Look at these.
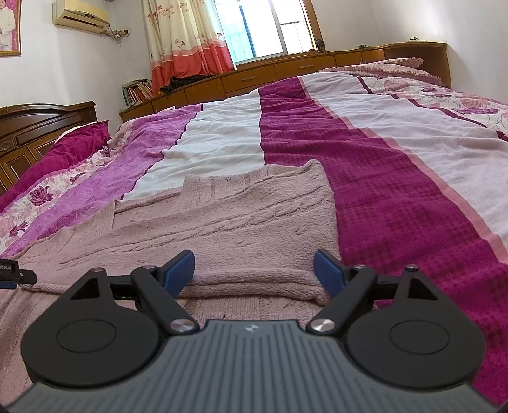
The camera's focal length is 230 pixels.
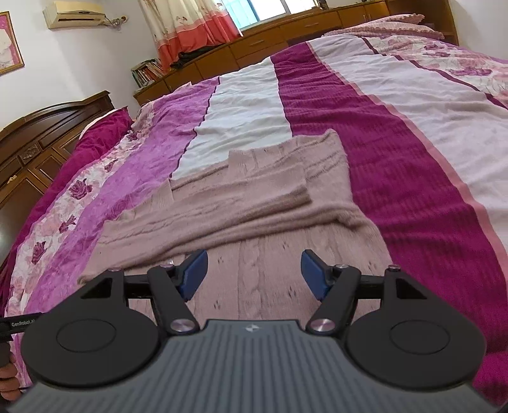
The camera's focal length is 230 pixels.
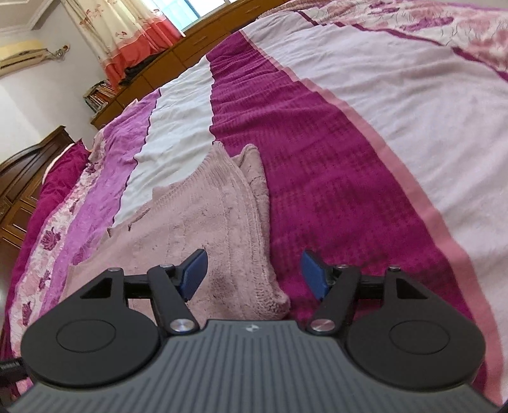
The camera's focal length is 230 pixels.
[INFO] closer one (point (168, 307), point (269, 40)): Point (168, 307).
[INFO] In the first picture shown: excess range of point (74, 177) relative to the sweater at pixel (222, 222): 25.0 inches.
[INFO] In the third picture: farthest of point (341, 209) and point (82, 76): Point (82, 76).
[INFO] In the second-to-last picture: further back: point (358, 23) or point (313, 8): Point (313, 8).
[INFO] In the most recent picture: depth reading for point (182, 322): 2.2 inches.
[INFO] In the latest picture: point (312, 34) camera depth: 20.2 inches.
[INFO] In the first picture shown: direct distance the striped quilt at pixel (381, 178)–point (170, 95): 94.2 inches.
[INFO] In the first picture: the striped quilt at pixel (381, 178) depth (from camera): 8.6 inches.
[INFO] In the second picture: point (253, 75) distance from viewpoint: 35.7 inches.
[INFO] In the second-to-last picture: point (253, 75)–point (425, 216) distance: 36.3 inches.
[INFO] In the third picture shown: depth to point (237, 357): 1.7 inches.
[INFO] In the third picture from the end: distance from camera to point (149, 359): 1.6 inches.
